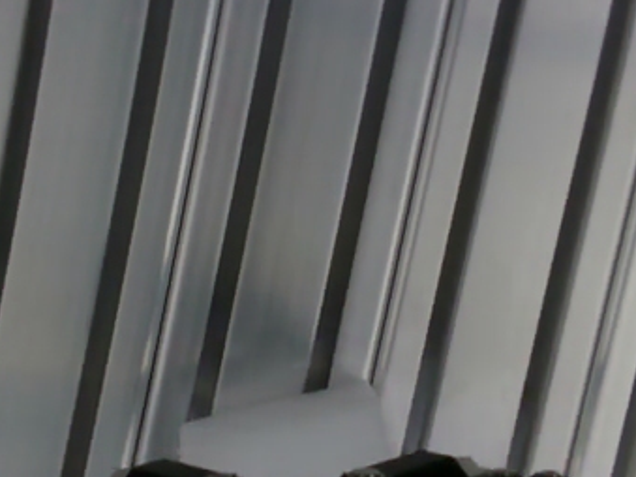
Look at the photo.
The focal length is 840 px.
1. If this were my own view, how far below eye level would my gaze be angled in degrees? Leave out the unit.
83
